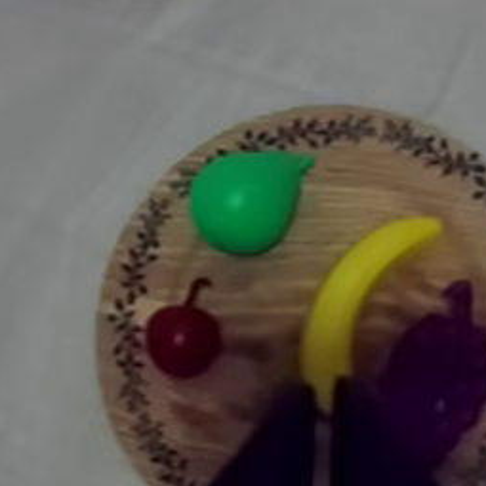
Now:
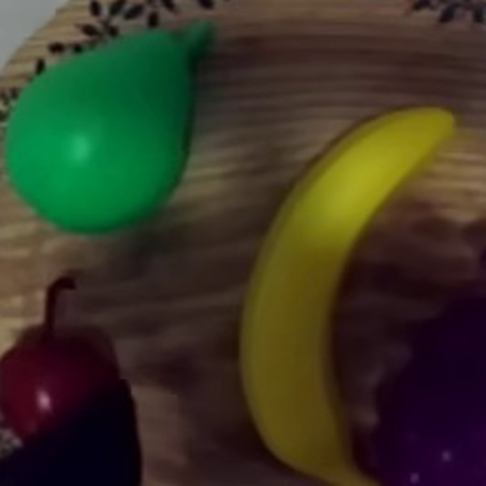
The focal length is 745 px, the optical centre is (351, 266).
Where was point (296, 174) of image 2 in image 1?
[348, 246]
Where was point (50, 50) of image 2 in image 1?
[217, 152]
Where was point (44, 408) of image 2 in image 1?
[178, 344]
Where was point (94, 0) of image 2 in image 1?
[248, 130]
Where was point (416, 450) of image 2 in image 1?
[394, 391]
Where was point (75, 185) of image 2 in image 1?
[231, 216]
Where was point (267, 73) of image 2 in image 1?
[342, 189]
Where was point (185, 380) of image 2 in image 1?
[261, 355]
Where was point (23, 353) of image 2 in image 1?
[173, 308]
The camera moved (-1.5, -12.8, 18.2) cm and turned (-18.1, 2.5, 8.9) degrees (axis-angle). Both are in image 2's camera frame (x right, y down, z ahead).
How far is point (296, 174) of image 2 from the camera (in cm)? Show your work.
Same point in image 1: (348, 246)
Lens distortion: small
With the camera's turn undone = (348, 246) rotated by (18.1, -2.5, -8.9) degrees = (292, 4)
Disparity in y = 4 - 174 = -170 px
Pixels from centre = 4 - 266 = -262 px
Depth = (focal length * move down - pixels from centre * move ahead) / disparity = (745 * (-12.8) - (-262) * 18.2) / (-170) = (-9536 - (-4768.4)) / (-170) = -4767.6 / (-170) = 28.0 cm
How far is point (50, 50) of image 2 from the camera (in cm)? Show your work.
Same point in image 1: (217, 152)
Lens distortion: too large to triangulate
Estimated depth ≈ 27.6 cm
